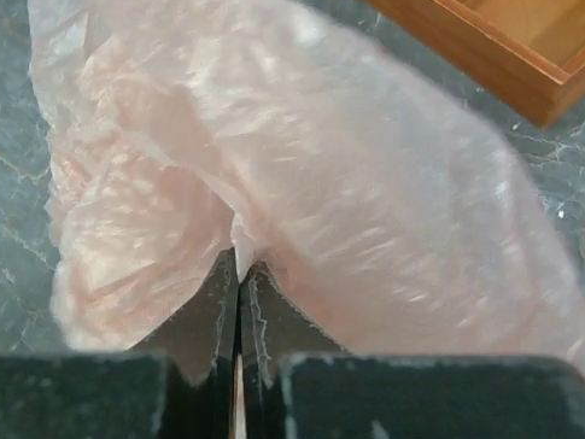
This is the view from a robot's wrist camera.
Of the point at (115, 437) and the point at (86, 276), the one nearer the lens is the point at (115, 437).
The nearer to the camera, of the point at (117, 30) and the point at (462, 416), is the point at (462, 416).
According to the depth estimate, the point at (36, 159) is 37.6 cm from the camera.
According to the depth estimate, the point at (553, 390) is 3.4 cm from the camera.
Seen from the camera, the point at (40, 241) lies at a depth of 35.4 cm.
